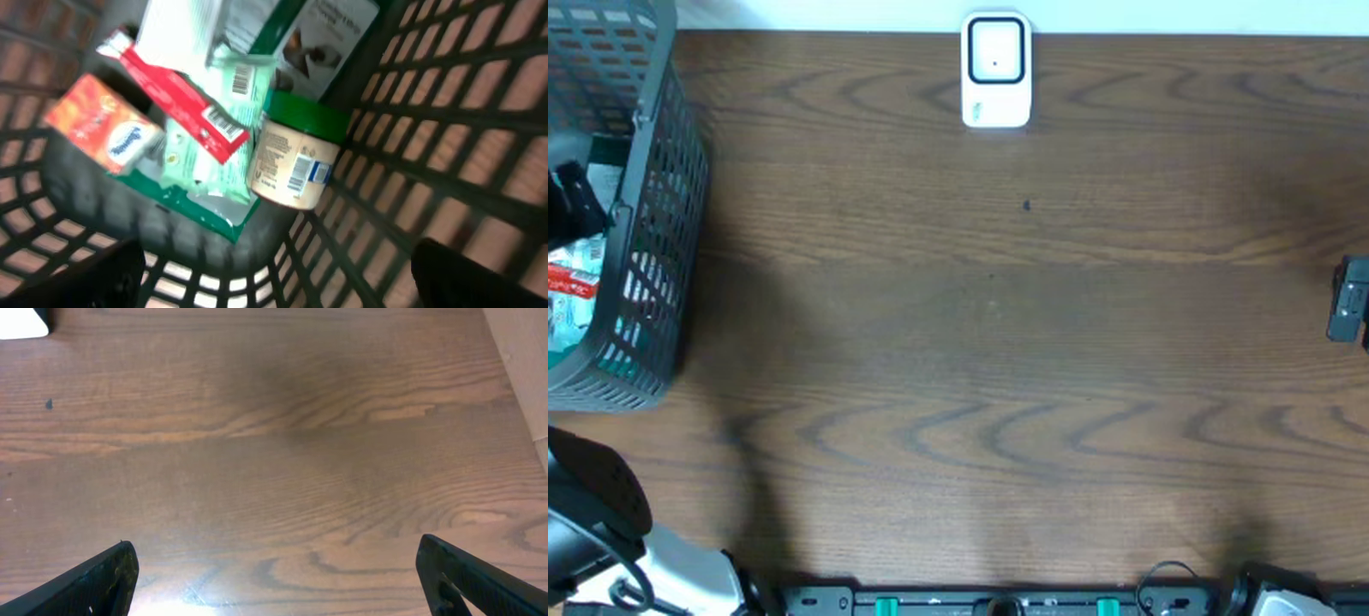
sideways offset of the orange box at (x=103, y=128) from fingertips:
Left by 133 mm.
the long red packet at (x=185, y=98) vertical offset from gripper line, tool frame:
Up by 15 mm.
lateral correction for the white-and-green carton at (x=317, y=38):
Right.
